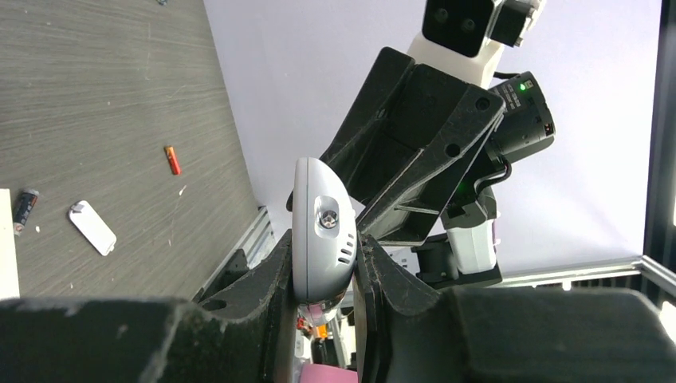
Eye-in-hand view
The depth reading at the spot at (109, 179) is three hundred eighty-nine millimetres.
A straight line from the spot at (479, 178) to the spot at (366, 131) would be one hundred sixty millimetres long.
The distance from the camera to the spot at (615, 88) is seven hundred forty-nine millimetres.
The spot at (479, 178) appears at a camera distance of three hundred fifteen millimetres.
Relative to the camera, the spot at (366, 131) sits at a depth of two hundred four millimetres.
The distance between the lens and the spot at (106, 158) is three hundred ninety-one millimetres.
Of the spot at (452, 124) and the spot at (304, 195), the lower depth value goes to the spot at (304, 195).
